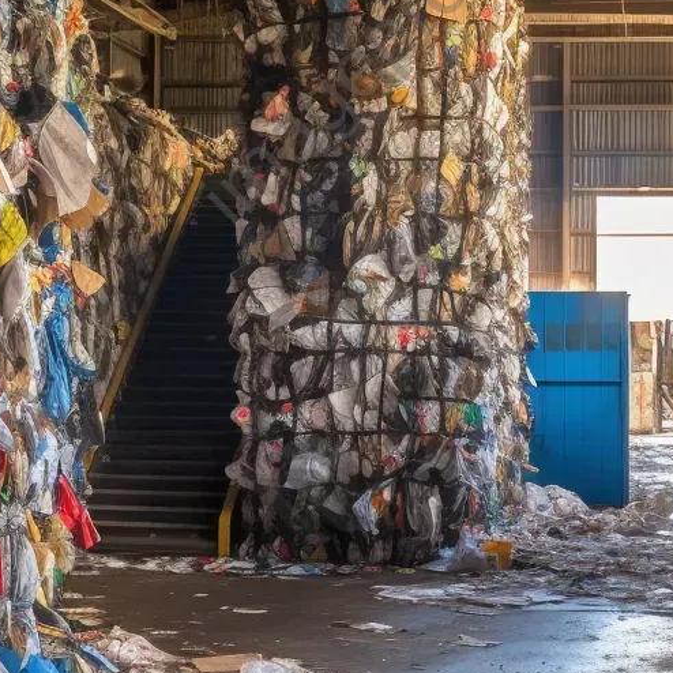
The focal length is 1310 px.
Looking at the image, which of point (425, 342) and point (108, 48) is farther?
point (108, 48)

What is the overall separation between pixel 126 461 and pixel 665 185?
13.5 meters

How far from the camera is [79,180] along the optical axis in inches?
201

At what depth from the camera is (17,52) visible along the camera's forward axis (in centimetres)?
497

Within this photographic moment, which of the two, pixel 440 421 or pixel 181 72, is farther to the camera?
pixel 181 72

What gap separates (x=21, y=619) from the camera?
4.73 metres

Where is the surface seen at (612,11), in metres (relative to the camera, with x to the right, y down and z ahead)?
(3.69, -4.34, 17.50)

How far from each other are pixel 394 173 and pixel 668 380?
569 inches

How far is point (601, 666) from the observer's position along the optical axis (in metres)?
5.42

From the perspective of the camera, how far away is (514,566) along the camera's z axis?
8.05 meters

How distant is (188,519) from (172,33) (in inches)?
351

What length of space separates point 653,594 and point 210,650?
2.58 m

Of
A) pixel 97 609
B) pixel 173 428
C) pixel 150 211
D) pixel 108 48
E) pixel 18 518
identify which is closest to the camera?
pixel 18 518

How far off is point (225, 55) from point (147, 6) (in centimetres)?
327

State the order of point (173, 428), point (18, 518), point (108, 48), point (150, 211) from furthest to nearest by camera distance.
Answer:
point (108, 48), point (150, 211), point (173, 428), point (18, 518)

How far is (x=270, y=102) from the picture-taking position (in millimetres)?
8639

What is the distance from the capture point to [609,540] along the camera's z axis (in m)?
9.07

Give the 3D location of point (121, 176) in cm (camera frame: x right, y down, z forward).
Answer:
(-187, -140, 1183)

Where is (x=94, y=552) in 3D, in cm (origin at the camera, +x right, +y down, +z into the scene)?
(-156, 140, 862)

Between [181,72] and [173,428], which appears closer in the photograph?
[173,428]

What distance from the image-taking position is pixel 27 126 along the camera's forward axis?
492 centimetres

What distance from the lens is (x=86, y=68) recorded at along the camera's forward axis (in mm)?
6264

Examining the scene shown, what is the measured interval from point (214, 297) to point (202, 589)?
4.45 meters
